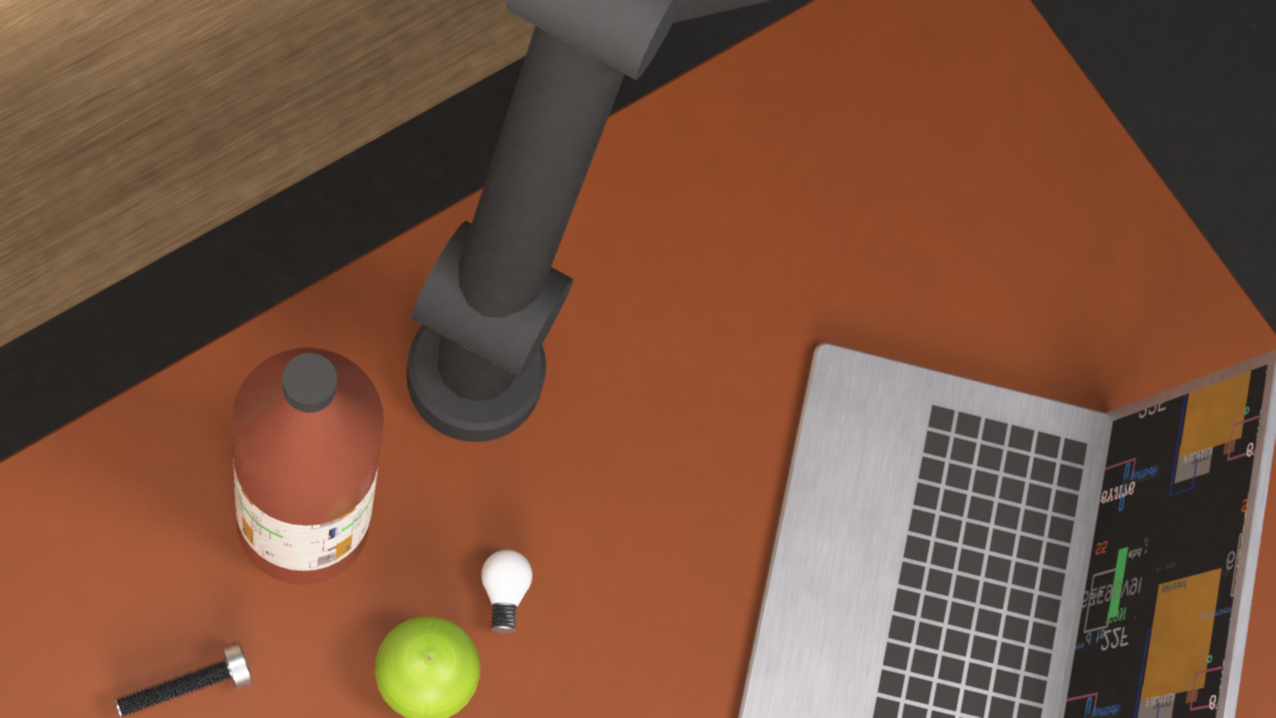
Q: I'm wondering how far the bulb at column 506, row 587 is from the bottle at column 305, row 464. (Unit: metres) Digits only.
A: 0.26
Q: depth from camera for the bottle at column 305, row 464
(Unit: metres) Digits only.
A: 1.56
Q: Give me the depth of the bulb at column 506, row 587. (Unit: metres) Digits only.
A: 1.78
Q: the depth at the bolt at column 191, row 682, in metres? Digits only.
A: 1.74
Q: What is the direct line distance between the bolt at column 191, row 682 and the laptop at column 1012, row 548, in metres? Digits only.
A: 0.56
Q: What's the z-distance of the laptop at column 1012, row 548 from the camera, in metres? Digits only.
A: 1.85
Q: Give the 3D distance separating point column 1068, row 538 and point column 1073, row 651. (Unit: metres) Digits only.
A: 0.08
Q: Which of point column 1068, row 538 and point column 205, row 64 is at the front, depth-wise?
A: point column 1068, row 538
